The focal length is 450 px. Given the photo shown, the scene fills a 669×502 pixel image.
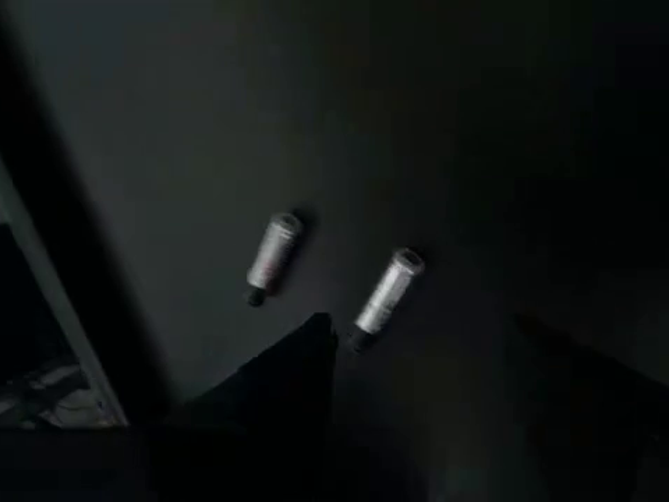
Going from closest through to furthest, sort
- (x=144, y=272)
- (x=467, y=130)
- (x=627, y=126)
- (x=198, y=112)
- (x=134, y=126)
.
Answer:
(x=627, y=126)
(x=467, y=130)
(x=198, y=112)
(x=134, y=126)
(x=144, y=272)

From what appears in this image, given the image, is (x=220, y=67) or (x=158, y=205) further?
(x=158, y=205)

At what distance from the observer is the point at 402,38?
0.127 metres

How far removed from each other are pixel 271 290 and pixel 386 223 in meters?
0.066

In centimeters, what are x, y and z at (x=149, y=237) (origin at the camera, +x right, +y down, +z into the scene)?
(-9.0, -0.6, 22.8)

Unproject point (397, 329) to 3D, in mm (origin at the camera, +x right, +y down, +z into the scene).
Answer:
(23, 29, 164)

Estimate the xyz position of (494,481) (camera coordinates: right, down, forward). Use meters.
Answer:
(0.060, 0.087, 0.163)

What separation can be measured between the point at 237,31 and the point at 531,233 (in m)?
0.118

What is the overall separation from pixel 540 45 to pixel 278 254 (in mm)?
114

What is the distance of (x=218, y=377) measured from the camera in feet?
0.784

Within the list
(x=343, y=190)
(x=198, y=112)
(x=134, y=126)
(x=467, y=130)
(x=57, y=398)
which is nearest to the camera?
(x=467, y=130)

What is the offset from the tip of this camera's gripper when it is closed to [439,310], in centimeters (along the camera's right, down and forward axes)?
(1.6, 0.0, 4.3)

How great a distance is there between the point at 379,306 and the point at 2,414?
247.7cm

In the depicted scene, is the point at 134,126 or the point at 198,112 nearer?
the point at 198,112

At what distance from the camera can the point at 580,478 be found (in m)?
0.069

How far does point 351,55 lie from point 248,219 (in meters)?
0.079

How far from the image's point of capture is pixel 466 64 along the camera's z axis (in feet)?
0.393

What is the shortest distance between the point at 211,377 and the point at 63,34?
0.174 meters

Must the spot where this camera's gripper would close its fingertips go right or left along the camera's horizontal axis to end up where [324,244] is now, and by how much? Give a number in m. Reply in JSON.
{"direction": "left", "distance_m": 0.023}

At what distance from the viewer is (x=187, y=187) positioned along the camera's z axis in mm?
200

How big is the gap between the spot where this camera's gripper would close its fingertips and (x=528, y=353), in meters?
0.029

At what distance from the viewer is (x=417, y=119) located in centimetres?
13.3

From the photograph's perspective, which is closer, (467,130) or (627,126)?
(627,126)

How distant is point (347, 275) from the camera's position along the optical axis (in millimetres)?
168

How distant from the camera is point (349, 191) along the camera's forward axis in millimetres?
155

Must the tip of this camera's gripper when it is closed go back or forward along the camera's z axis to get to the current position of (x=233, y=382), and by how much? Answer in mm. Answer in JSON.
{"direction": "back", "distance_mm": 34}

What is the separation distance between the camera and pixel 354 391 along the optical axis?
0.187 m
